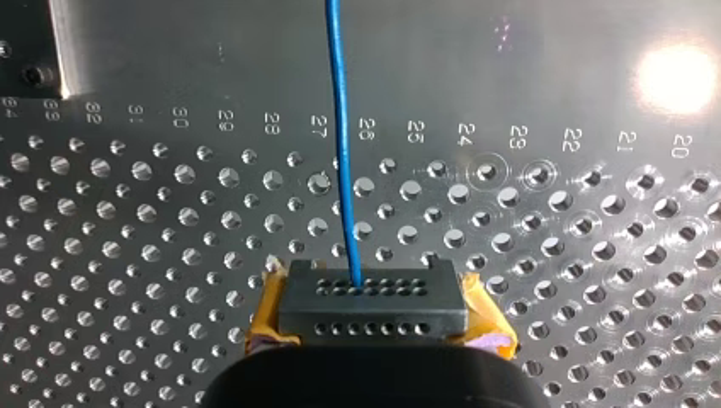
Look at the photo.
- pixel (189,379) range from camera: 26.7 centimetres
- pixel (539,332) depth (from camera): 23.0 centimetres
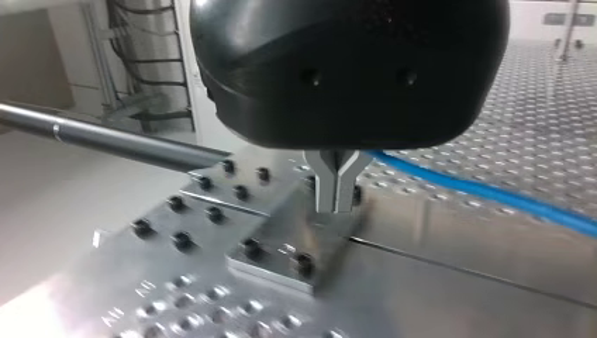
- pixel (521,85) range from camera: 51.8 centimetres
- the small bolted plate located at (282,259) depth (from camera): 22.0 centimetres
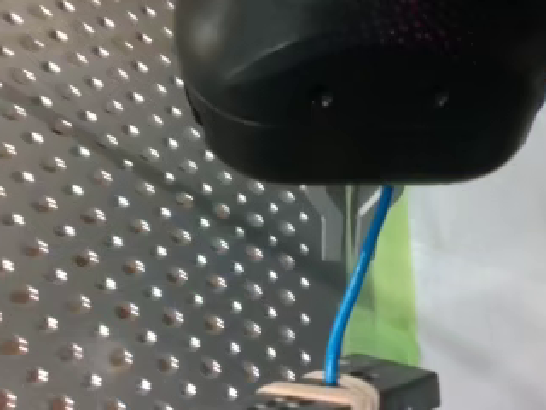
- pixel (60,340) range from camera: 21.2 centimetres
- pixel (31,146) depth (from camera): 23.9 centimetres
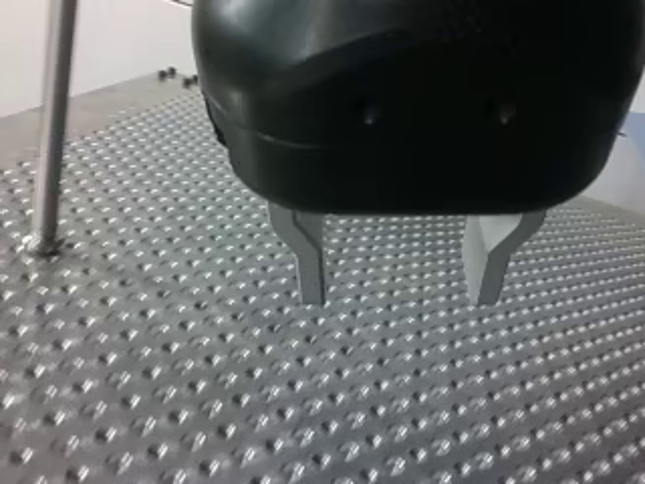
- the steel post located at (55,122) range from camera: 30.3 centimetres
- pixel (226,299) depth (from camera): 33.3 centimetres
